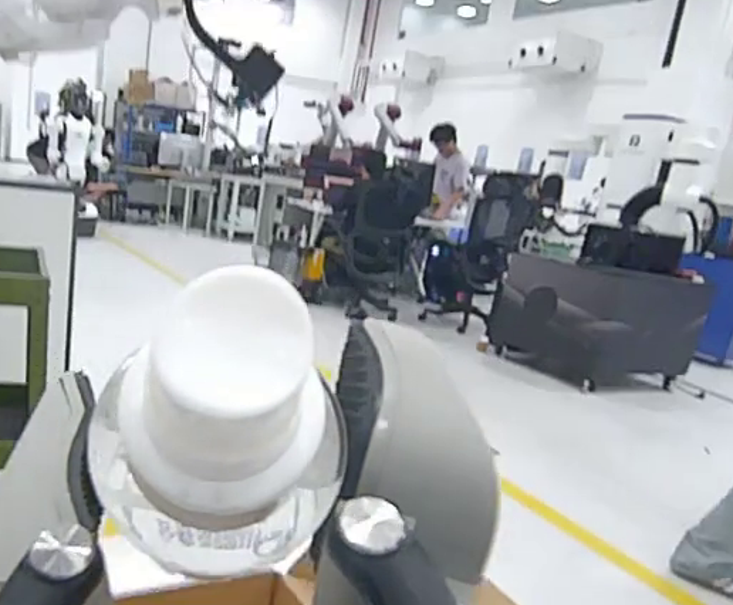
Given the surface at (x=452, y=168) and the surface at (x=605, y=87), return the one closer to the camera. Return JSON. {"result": "surface at (x=452, y=168)"}
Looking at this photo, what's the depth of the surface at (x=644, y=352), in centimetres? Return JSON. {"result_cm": 345}
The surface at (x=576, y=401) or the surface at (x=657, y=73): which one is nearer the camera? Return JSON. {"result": "surface at (x=576, y=401)"}
